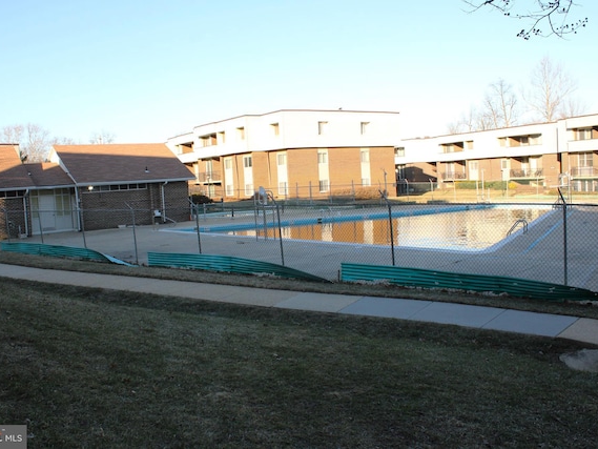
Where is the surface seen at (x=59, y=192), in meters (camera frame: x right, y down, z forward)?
(-14.38, -1.89, 35.10)

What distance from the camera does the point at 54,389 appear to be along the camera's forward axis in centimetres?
503

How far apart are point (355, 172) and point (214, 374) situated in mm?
56674

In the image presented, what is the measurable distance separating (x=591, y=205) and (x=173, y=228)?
2555 centimetres

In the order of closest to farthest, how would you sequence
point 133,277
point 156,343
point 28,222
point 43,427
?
1. point 43,427
2. point 156,343
3. point 133,277
4. point 28,222

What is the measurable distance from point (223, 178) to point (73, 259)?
4940cm

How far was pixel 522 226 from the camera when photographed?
82.6ft

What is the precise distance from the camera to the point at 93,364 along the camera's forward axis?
5.81 meters

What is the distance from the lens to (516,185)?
58.7 m

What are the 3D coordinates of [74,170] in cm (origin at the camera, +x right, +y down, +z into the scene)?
(-1367, -326, 3555)

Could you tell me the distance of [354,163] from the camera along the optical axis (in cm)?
6194

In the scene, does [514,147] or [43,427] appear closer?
[43,427]

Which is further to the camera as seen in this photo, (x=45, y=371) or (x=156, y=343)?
(x=156, y=343)

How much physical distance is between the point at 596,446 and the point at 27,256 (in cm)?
1745

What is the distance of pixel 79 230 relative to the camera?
34.7 metres

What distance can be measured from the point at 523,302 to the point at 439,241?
13051mm

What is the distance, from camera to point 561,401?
546cm

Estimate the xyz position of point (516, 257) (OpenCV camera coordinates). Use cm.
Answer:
(626, 94, 1703)

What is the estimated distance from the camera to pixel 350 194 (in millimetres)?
55580

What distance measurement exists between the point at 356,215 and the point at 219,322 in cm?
2822

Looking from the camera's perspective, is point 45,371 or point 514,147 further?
point 514,147

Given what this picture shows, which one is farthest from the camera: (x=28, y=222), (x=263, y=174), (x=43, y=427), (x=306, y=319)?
(x=263, y=174)

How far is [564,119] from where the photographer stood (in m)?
60.1
